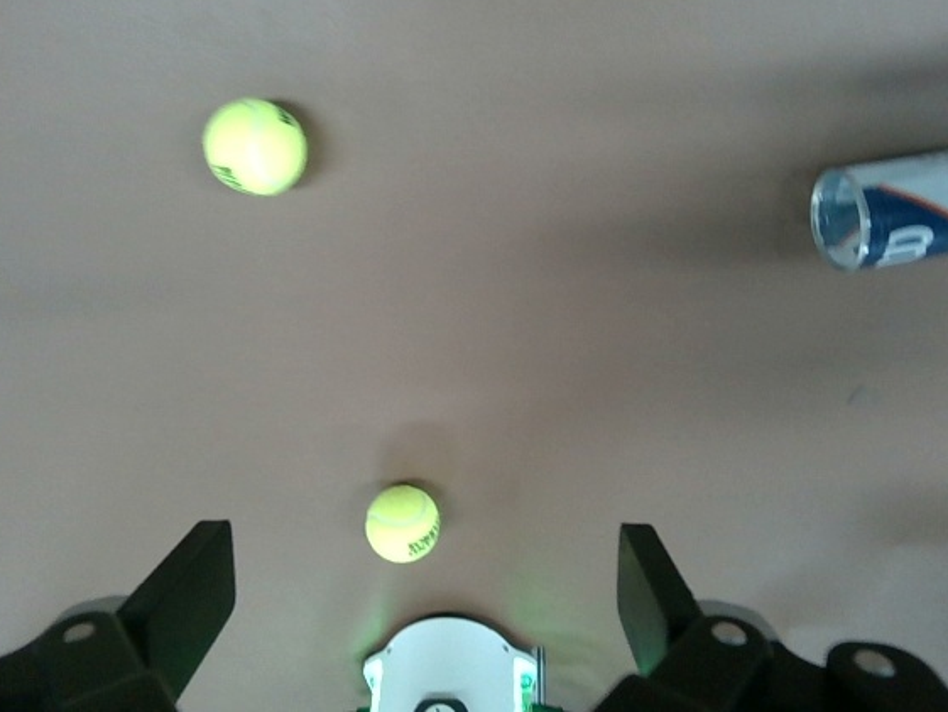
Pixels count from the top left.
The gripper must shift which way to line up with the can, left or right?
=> Pretty sure it's right.
